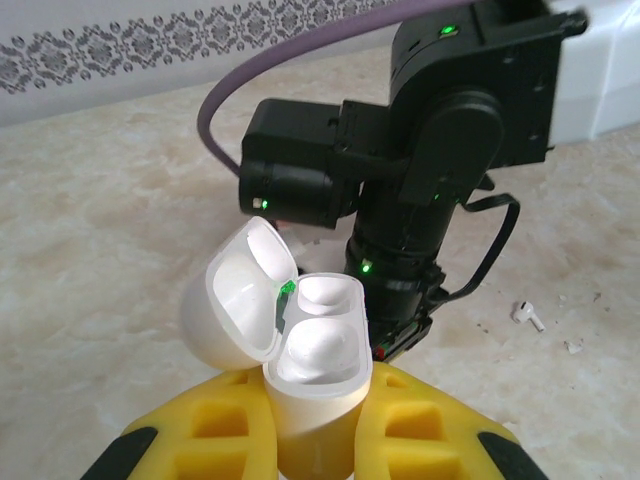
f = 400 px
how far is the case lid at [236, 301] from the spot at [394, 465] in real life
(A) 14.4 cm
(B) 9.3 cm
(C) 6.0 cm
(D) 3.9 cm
D
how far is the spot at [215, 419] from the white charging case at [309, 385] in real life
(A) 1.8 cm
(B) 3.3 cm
A
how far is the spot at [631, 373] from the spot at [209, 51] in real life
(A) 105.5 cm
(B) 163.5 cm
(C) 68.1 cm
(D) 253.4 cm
C
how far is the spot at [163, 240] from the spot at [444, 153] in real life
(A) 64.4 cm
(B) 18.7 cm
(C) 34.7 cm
C
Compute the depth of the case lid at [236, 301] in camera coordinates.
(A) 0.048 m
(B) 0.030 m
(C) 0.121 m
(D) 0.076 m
D
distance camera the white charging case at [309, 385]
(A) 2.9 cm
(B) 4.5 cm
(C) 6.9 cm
C
